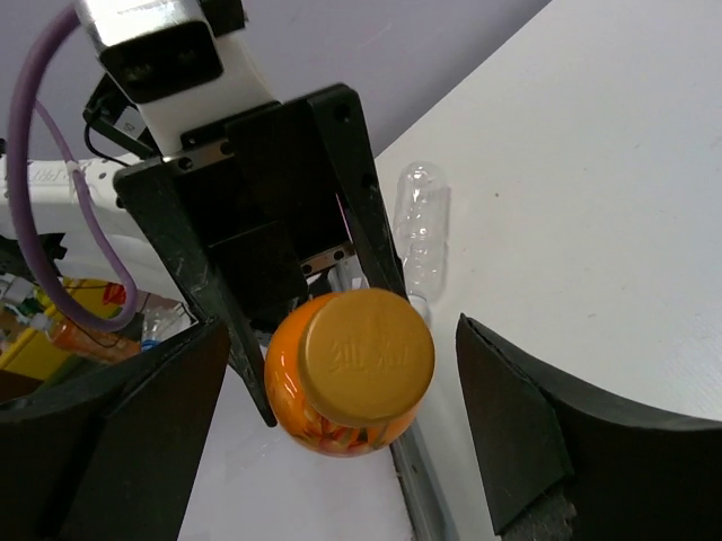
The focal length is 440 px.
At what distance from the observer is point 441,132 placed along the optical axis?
0.667 meters

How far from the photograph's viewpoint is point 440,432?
1.444ft

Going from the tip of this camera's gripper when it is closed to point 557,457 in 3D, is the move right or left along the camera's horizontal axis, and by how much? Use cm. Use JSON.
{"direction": "right", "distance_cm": 3.9}

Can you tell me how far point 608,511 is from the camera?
0.204 ft

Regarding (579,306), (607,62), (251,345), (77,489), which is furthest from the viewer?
(607,62)

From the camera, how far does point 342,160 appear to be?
7.87 inches

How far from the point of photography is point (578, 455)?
6.6 centimetres

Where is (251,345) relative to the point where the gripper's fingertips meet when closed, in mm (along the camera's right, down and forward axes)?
(-42, 13, 43)

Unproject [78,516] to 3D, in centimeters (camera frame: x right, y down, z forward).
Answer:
(-4.7, 4.0, 7.2)

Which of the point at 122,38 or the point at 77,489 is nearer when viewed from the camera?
the point at 77,489

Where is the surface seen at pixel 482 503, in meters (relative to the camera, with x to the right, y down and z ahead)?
(0.106, 0.198, 0.383)

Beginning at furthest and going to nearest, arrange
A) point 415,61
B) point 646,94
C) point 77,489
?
1. point 415,61
2. point 646,94
3. point 77,489

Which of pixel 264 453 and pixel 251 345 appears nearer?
pixel 251 345

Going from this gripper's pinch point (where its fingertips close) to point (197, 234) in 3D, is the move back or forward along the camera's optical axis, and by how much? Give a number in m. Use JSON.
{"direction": "forward", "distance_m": 0.045}

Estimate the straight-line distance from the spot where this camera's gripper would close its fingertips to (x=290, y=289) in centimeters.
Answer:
9.9

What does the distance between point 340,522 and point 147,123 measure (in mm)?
431

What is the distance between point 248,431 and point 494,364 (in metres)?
0.590

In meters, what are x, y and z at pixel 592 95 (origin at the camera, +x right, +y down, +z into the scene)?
(0.272, -0.214, 0.514)

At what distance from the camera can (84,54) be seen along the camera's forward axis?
1.888 ft

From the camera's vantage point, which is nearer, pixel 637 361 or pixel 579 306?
pixel 637 361

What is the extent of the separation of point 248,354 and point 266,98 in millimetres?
117

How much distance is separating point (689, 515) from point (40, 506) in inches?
3.37

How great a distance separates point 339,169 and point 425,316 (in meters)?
0.344

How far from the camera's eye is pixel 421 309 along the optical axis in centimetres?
51.9

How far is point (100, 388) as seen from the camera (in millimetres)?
85

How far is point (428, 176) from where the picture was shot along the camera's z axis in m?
0.631

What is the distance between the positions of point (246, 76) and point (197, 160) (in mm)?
44
